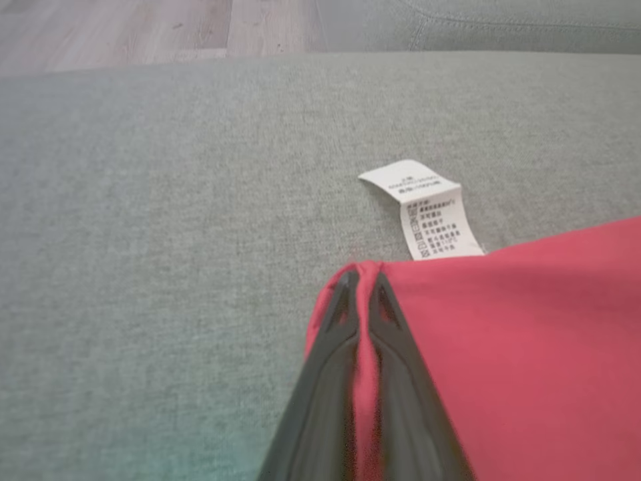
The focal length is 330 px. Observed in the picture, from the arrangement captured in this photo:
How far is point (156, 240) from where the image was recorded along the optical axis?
13.2 cm

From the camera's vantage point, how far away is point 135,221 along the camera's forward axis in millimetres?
139

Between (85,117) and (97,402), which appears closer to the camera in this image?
(97,402)

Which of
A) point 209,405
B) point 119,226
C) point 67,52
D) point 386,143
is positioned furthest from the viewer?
point 67,52

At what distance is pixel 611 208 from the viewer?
4.95 inches

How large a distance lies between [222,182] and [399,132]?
8.9 cm

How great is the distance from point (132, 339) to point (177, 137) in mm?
103

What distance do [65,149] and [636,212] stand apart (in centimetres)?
26.7

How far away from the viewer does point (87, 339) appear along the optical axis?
11.1 centimetres

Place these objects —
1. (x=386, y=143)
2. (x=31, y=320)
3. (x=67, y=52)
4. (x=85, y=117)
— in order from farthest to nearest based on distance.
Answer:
(x=67, y=52), (x=85, y=117), (x=386, y=143), (x=31, y=320)

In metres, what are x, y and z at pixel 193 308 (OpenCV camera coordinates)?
(-0.042, 0.023, 0.114)

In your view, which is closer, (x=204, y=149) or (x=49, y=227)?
(x=49, y=227)

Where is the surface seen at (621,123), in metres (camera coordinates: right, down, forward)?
(0.171, -0.067, 0.163)

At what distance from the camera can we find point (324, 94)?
0.624 ft

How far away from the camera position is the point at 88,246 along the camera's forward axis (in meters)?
0.133

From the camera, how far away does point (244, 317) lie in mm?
110

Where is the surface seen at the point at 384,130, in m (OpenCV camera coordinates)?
(0.033, -0.056, 0.166)

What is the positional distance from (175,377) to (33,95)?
0.207 m

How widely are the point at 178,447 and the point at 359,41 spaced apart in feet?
1.473

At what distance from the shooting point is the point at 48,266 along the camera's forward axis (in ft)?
0.425

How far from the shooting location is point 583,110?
17.2cm

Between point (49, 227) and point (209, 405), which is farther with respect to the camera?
point (49, 227)

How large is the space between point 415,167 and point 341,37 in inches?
16.18
